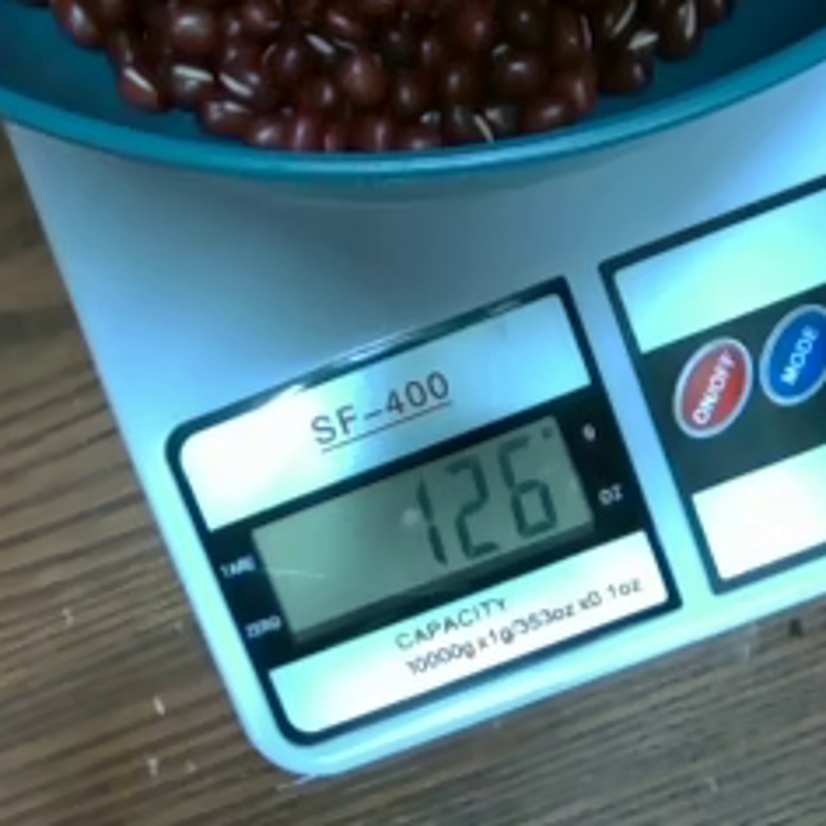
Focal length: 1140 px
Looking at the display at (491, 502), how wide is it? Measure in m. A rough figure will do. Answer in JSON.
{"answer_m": 0.02}
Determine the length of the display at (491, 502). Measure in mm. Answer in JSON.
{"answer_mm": 51}
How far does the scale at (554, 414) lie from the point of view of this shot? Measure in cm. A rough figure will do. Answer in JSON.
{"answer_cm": 18}
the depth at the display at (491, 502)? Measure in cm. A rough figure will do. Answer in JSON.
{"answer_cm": 18}
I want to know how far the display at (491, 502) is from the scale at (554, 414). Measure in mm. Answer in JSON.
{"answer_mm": 17}
